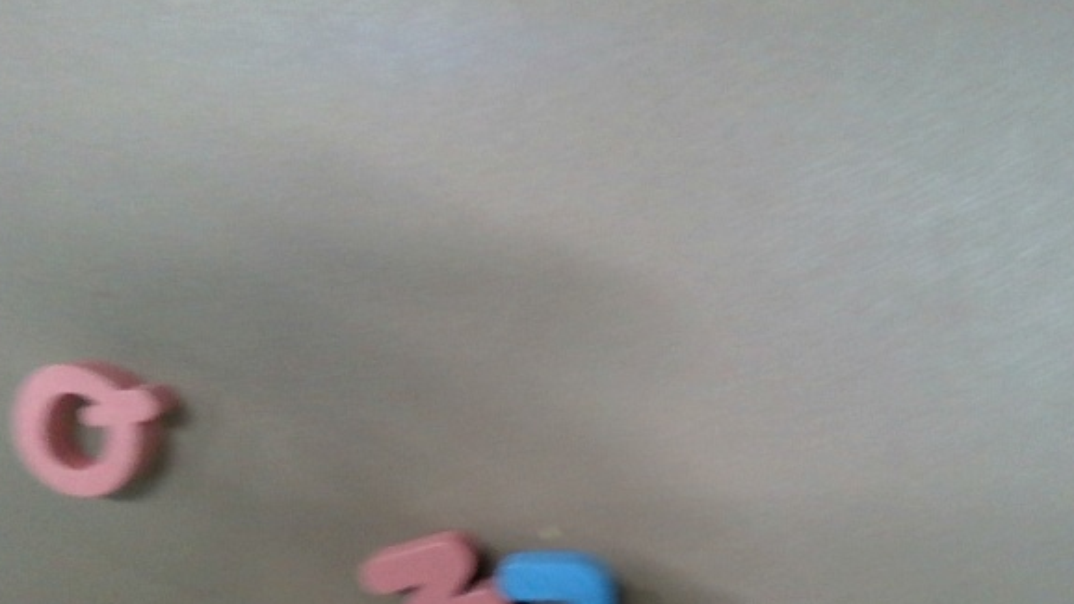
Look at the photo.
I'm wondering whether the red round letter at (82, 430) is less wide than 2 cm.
No
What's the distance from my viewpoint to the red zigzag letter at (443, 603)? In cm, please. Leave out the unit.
16.1
